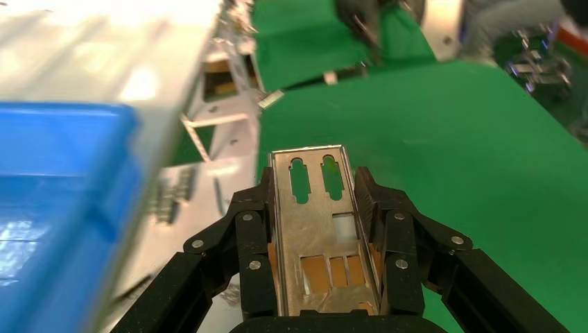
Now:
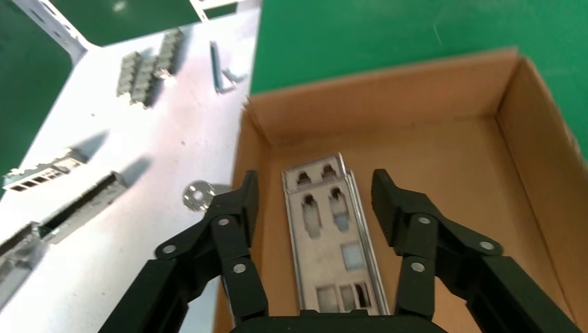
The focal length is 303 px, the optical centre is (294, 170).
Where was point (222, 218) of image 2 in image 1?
on the gripper
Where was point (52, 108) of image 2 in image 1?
hidden
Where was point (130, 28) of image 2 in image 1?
hidden
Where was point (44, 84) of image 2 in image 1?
hidden
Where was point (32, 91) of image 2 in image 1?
hidden
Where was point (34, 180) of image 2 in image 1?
hidden
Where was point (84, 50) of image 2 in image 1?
hidden
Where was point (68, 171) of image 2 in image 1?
hidden
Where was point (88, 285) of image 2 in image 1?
out of view
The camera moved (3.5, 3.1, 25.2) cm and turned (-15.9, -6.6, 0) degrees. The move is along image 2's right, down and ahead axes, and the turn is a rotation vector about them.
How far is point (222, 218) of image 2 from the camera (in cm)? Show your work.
In image 1: it moves with the camera, so can't triangulate
Depth ~ 12.1 cm
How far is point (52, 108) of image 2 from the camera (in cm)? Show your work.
In image 1: hidden, so can't triangulate
Depth ~ 60.3 cm
